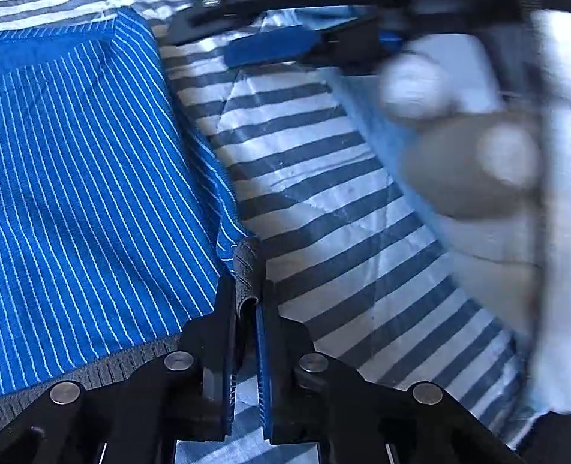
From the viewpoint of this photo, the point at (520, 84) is 92 mm away.
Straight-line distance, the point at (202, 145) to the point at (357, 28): 99 mm.
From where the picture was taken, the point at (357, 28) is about 160 mm away.
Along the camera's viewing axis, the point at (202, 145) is 180 mm out.
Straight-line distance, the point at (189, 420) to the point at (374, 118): 208 mm.
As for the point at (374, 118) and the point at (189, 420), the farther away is the point at (374, 118).
